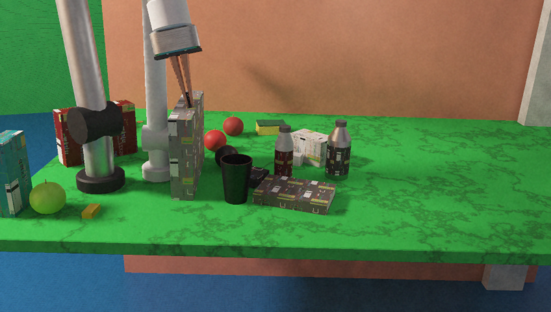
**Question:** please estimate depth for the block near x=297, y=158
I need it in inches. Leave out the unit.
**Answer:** 53.2

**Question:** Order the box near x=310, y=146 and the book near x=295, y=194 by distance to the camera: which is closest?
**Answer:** book

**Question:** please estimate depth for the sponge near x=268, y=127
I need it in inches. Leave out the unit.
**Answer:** 63.0

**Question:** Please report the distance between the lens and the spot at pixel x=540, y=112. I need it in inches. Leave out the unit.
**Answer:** 71.7

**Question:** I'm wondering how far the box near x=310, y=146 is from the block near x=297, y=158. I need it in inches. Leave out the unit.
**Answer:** 2.0

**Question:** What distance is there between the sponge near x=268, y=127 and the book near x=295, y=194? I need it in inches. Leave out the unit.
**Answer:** 20.6

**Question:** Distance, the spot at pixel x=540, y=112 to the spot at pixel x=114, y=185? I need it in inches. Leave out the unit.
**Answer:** 61.5

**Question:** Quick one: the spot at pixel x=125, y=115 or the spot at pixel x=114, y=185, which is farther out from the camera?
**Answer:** spot at pixel x=125, y=115

